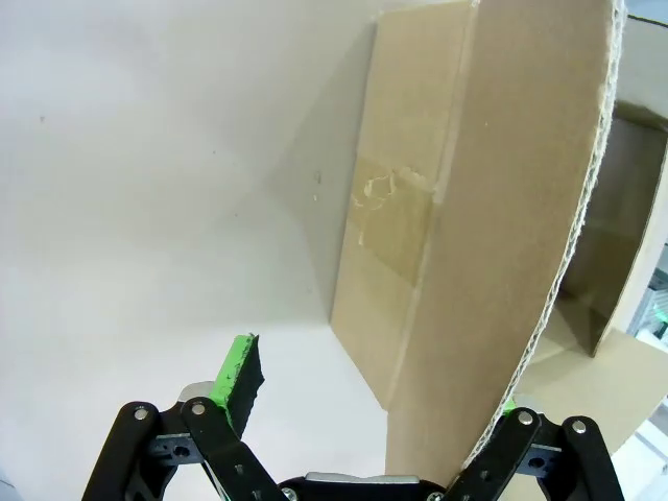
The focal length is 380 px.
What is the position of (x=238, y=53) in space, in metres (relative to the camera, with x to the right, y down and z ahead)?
(-0.059, -0.124, 0.205)

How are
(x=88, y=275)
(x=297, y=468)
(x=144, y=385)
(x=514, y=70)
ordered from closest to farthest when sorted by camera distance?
(x=514, y=70) → (x=88, y=275) → (x=144, y=385) → (x=297, y=468)

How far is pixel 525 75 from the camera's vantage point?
9.0cm

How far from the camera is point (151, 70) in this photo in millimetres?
189

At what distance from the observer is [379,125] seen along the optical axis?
22.3 centimetres

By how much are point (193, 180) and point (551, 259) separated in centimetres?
21.0

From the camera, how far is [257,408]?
334 millimetres

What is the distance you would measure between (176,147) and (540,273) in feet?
0.691

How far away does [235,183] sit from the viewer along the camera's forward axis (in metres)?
0.241

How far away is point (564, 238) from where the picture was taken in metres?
0.079

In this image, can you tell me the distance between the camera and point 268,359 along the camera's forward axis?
31.4 centimetres

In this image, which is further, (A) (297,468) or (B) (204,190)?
(A) (297,468)

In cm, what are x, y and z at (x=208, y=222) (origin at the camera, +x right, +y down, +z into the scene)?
(-8.5, -2.2, 24.4)

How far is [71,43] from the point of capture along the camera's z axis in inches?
6.25

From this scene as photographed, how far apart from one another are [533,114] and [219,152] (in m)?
0.191

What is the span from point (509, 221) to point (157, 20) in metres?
0.216

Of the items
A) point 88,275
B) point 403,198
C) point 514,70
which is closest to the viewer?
point 514,70

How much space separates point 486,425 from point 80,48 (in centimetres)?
27.0

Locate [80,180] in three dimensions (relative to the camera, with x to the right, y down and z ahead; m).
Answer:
(-0.159, -0.048, 0.197)

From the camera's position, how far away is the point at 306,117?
240 mm

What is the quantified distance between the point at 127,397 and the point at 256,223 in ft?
0.614

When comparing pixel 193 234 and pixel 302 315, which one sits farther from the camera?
pixel 302 315
